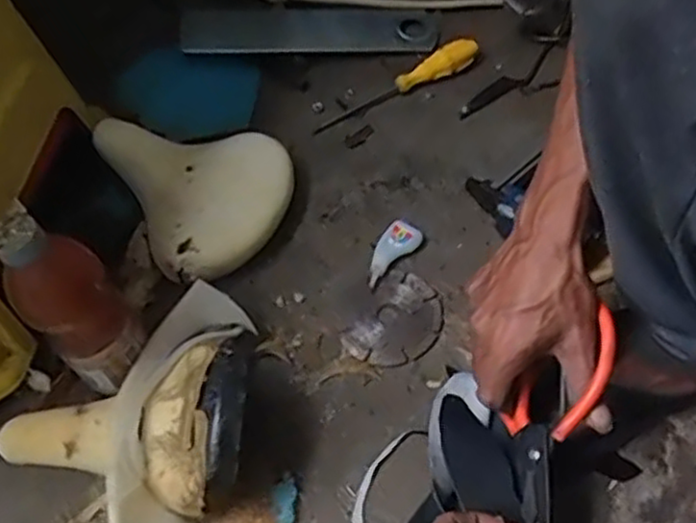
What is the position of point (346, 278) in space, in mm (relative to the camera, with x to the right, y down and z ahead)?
(-1, 17, 709)

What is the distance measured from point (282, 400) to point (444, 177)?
0.974 ft

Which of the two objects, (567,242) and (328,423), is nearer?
(567,242)

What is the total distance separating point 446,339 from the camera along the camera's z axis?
66.5cm

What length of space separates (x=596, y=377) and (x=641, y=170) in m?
0.174

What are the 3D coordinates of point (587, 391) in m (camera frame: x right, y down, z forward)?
(0.166, 0.090, 0.496)

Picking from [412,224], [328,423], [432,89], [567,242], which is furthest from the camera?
[432,89]

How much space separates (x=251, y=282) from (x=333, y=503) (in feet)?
0.758

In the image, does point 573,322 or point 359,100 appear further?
point 359,100

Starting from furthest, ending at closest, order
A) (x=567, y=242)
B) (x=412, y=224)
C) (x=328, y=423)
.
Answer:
(x=412, y=224) → (x=328, y=423) → (x=567, y=242)

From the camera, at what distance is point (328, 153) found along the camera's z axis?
79.9 cm

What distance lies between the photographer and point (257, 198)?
0.717 meters

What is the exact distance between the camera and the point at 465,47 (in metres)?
0.845

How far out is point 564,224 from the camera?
490 mm

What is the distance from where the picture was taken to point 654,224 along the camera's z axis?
0.409 meters

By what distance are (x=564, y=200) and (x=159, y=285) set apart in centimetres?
40.2

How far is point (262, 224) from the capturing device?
718 millimetres

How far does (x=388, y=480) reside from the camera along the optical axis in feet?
1.965

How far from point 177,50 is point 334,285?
41.0cm

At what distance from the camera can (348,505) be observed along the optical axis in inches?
23.14

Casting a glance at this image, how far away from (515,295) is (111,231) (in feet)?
1.415

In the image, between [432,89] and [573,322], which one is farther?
[432,89]

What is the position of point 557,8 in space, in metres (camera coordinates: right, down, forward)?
(0.247, -0.300, 0.849)
